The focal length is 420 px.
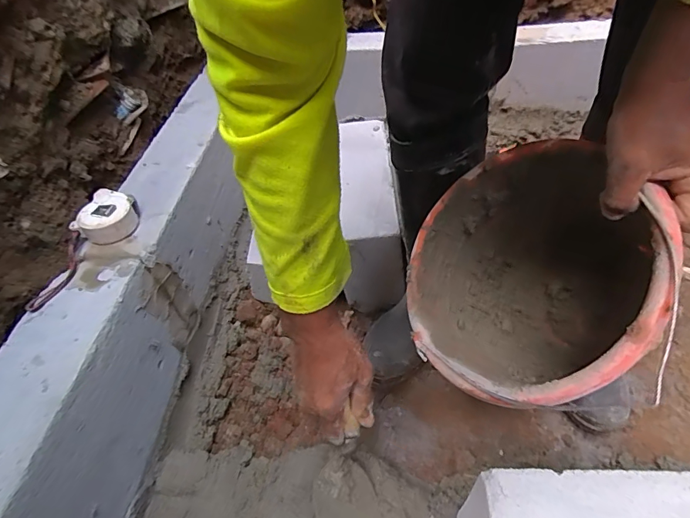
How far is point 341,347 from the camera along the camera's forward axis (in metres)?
0.400

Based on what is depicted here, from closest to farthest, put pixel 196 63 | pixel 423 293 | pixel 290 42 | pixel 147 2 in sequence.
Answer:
pixel 290 42 < pixel 423 293 < pixel 147 2 < pixel 196 63

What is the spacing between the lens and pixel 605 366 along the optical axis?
29.4 centimetres

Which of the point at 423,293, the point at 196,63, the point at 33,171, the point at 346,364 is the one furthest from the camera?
the point at 196,63

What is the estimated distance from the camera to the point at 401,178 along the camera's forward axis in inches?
18.78

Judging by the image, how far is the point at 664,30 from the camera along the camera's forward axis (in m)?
0.290

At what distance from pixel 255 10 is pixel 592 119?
413 millimetres

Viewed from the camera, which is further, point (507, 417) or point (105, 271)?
point (507, 417)

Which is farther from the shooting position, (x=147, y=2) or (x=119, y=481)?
(x=147, y=2)

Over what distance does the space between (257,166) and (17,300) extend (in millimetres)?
494

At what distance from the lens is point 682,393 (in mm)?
582

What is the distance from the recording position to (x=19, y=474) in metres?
0.345

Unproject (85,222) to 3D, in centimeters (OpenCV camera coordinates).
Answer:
(-31.6, -4.5, 51.5)

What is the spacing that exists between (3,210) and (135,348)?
29.9 centimetres

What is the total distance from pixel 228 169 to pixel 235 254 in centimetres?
16.3

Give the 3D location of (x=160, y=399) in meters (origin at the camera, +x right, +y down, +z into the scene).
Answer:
(-0.239, 0.184, 0.545)

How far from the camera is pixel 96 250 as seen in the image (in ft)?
1.738

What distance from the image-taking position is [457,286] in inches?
19.27

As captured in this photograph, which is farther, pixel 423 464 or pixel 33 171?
pixel 33 171

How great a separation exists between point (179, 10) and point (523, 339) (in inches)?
38.91

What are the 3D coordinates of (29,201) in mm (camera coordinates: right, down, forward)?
(-460, -84, 617)

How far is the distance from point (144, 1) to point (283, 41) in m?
0.816

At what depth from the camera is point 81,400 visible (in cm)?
40.7
